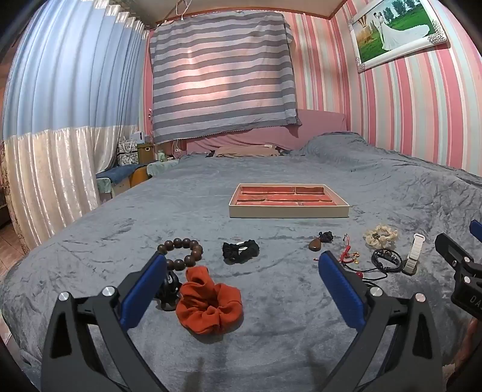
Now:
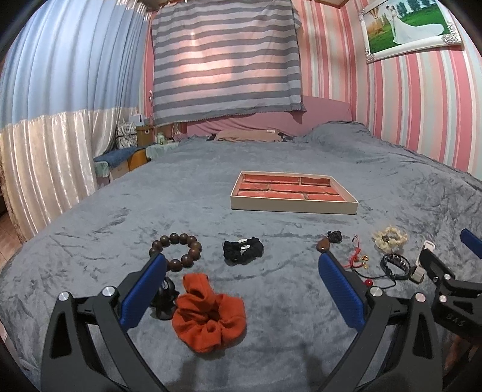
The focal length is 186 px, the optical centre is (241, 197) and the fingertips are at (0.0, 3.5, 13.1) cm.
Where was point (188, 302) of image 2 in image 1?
[190, 289]
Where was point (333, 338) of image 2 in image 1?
[325, 323]
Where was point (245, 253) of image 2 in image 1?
[242, 253]
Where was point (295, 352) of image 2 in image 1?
[288, 336]
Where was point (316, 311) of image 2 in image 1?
[308, 300]
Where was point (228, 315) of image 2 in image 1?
[226, 301]
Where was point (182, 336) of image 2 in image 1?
[185, 322]
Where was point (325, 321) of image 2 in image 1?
[316, 308]
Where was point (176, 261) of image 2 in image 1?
[180, 261]
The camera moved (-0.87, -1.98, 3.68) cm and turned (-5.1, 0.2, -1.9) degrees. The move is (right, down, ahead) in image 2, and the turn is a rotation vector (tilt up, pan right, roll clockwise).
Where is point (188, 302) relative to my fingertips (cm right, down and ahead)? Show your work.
Match in image 1: (190, 289)
Lens distortion: too large to triangulate
Depth by eye ≈ 16.1 cm
Right of the camera ≈ -5.4 cm
Down from the camera ≈ 10.6 cm
Offset = (right, down, depth) - fingertips = (-5.4, 10.6, 16.1) - (0.0, 3.5, 13.1) = (-5.4, 7.1, 3.0) cm
Between the fingers? no
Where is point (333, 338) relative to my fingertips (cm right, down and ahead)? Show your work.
Match in image 1: (325, 323)
Lens distortion: too large to triangulate
Depth by eye ≈ 14.5 cm
Right of the camera ≈ 10.4 cm
Down from the camera ≈ 15.9 cm
Offset = (right, down, depth) - fingertips = (10.4, 15.9, 14.5) - (0.0, 3.5, 13.1) = (10.4, 12.4, 1.4) cm
Between the fingers? no
